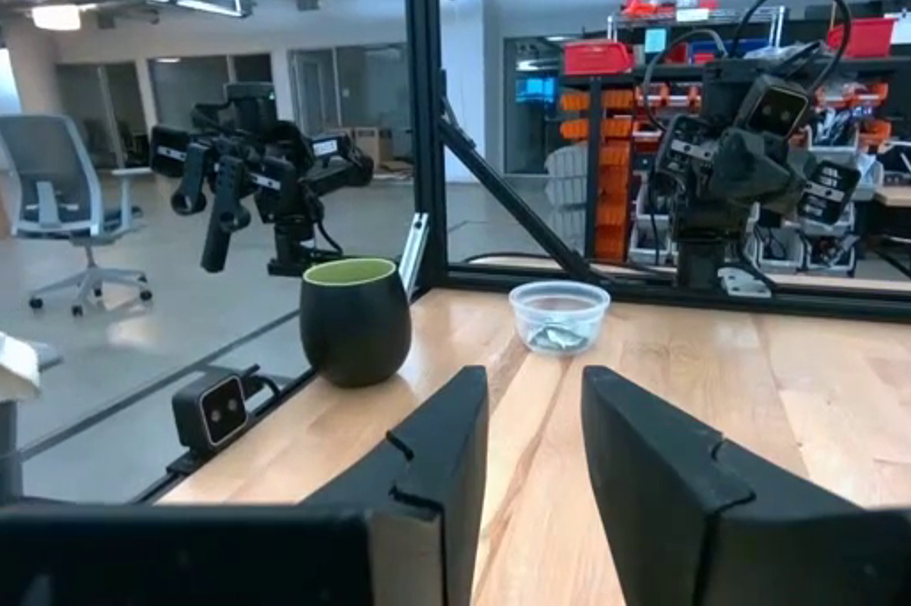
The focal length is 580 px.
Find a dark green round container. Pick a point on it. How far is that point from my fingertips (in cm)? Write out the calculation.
Where the fingertips would meet: at (531, 390), depth: about 10.9 cm
Dark green round container: at (353, 295), depth: about 48.3 cm
Ahead = object depth - fingertip depth = 48.3 - 10.9 = 37.4 cm
Right of the fingertips: about -11.4 cm
Down from the fingertips: about -1.6 cm
Distance = sqrt(ahead^2 + right^2 + down^2) = sqrt(37.4^2 + (-11.4)^2 + (-1.6)^2) = 39.1 cm
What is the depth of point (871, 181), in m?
1.959
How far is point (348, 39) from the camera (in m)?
5.252
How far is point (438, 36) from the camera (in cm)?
72.3
